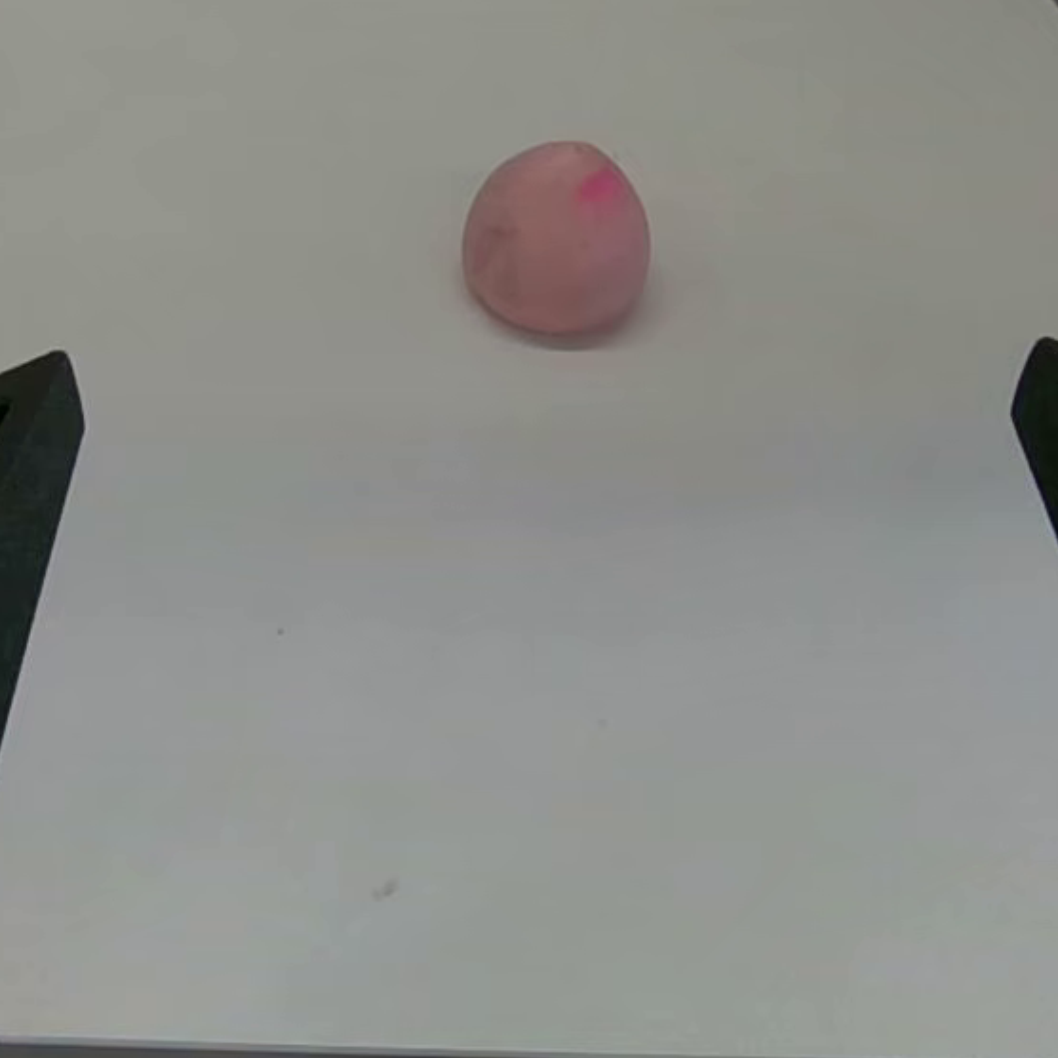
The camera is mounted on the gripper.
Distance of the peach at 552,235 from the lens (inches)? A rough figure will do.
15in
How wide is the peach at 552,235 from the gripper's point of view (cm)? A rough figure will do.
6cm
